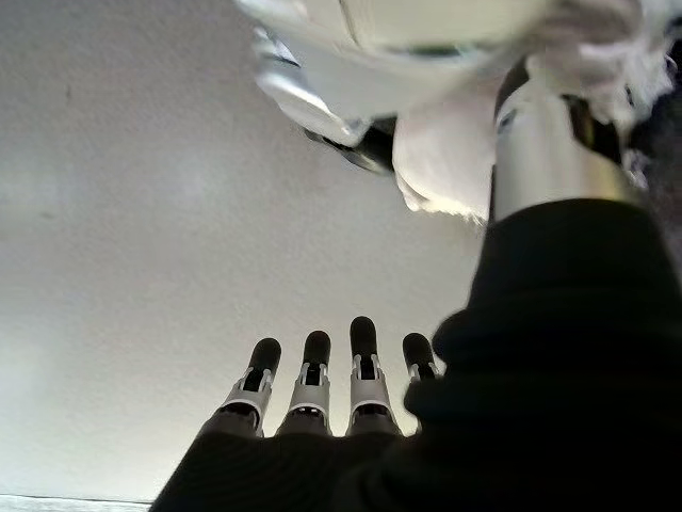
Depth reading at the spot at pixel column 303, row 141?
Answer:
0.536 metres
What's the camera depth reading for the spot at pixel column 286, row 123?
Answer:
0.528 metres
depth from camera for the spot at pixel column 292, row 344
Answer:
0.646 metres
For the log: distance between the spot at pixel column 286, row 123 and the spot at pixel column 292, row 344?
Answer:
0.407 metres
